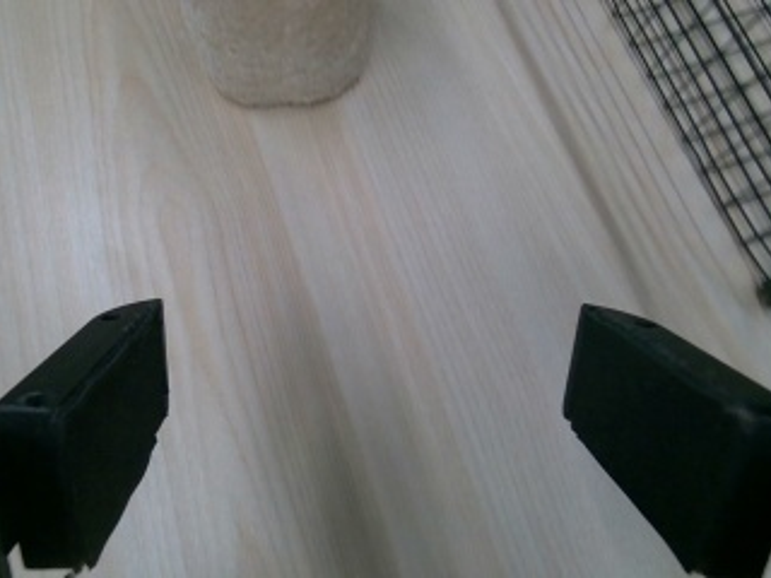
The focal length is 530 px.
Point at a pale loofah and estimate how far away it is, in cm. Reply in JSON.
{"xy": [283, 46], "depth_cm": 15.2}
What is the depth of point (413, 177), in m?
0.18
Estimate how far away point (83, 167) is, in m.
0.18
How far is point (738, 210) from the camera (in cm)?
17.1
